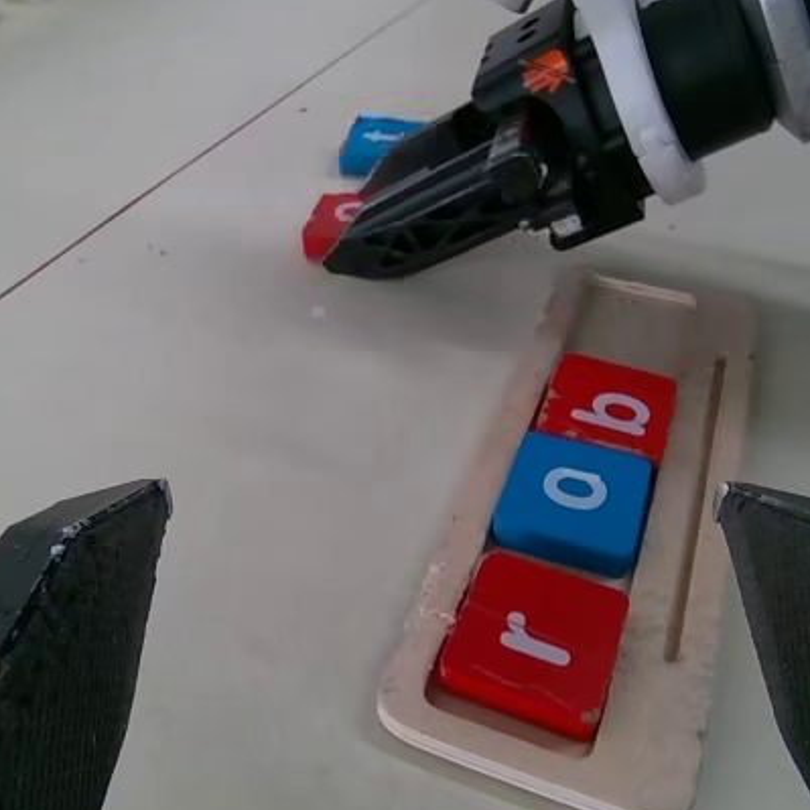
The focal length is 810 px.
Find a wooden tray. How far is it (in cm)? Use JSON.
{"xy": [636, 778], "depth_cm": 14.9}
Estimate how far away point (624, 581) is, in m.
0.181
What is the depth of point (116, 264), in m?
0.281
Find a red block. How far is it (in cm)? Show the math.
Location: (530, 650)
Edges: (460, 615), (612, 671)
Apparent size = √((612 − 460)² + (671 − 615)²) = 162 px
Physical size ≈ 3.2 cm
Depth = focal length × physical size ÷ apparent size = 810 × 3.2 ÷ 162 = 16.0 cm
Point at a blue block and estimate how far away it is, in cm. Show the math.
Location: (571, 508)
Edges: (505, 486), (645, 521)
Apparent size = √((645 − 505)² + (521 − 486)²) = 144 px
Physical size ≈ 3.3 cm
Depth = focal length × physical size ÷ apparent size = 810 × 3.3 ÷ 144 = 18.6 cm
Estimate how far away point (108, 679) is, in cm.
7.9
